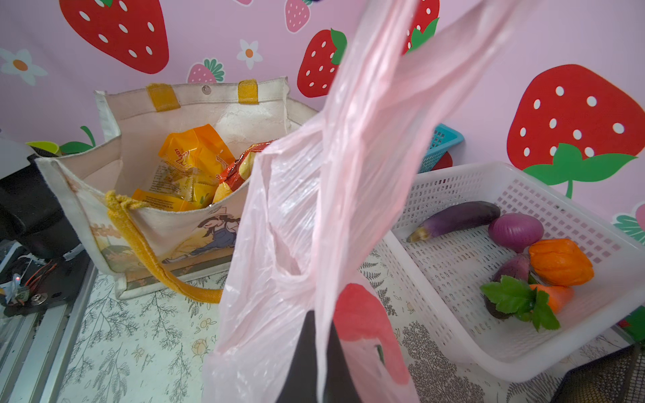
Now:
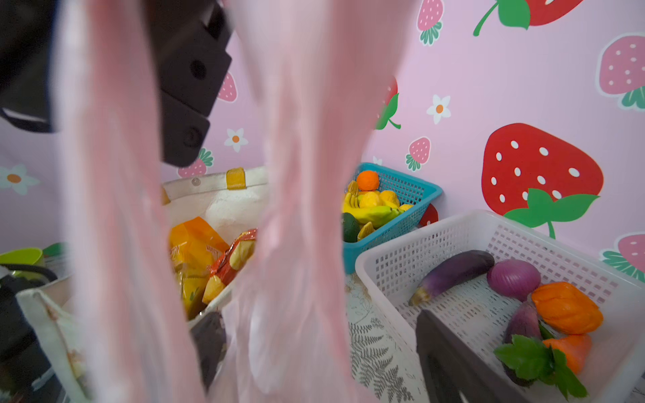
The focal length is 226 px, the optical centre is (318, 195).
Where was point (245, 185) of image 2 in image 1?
[257, 100]
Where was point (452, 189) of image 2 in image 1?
[474, 138]
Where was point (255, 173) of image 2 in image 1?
[268, 86]
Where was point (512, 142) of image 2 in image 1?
[558, 88]
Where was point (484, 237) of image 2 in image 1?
[495, 190]
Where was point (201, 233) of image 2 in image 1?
[211, 144]
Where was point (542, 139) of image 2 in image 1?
[594, 86]
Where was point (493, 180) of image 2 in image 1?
[522, 131]
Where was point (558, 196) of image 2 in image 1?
[590, 154]
